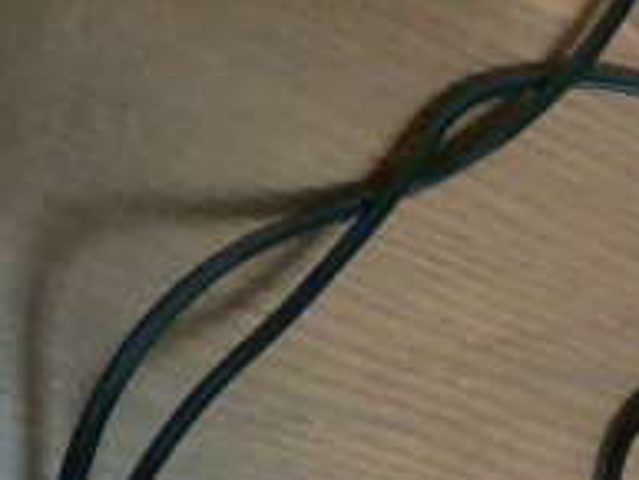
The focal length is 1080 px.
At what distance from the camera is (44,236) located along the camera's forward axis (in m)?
0.204

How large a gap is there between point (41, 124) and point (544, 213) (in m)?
0.117

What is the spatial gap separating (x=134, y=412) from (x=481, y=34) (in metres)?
0.109

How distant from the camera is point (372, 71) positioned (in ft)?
0.752

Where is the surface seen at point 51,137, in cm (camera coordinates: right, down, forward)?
(-5.2, -2.0, 20.2)

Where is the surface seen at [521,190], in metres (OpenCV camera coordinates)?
(0.044, -0.011, 0.250)

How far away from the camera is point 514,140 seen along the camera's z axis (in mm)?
247

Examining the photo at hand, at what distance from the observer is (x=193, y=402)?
0.223m

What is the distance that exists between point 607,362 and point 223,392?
3.84 inches

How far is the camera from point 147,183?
212 mm

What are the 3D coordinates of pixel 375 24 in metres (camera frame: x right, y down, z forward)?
(0.011, -0.045, 0.228)

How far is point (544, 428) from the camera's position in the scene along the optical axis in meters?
0.264

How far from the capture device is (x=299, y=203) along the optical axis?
0.744 ft

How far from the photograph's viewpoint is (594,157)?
257mm

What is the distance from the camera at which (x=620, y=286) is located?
0.873 ft

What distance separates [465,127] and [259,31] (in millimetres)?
52

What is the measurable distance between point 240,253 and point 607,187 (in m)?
0.092
